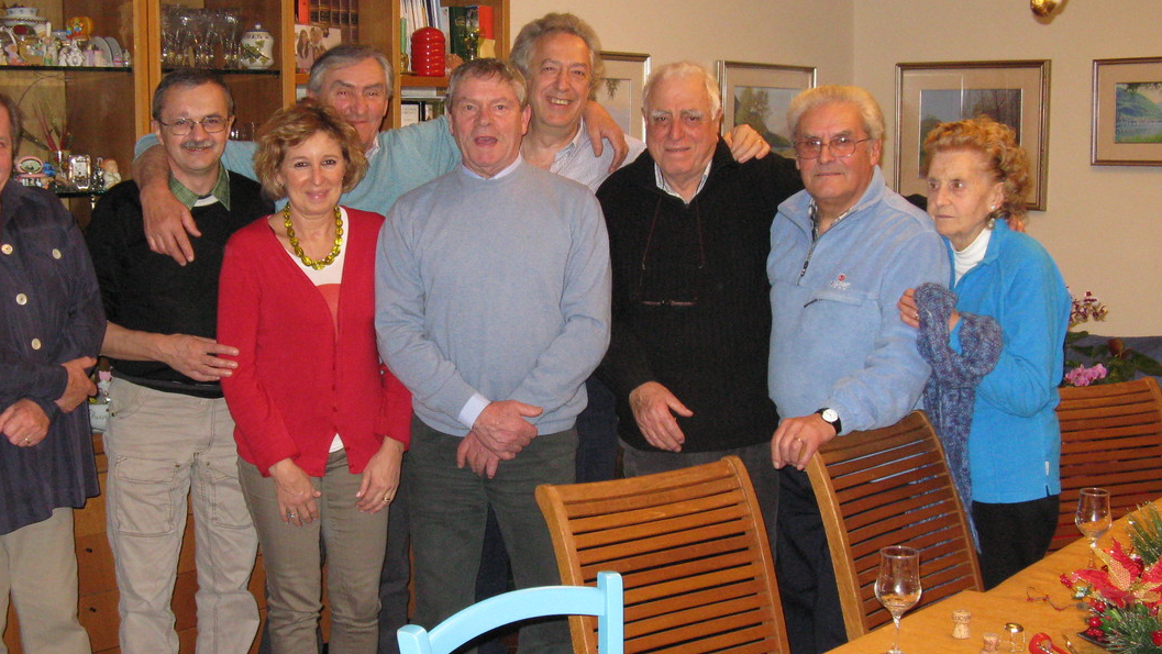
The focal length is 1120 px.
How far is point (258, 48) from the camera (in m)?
3.570
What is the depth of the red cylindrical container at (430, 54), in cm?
393.2
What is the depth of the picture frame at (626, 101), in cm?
473.0
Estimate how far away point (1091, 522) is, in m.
1.992
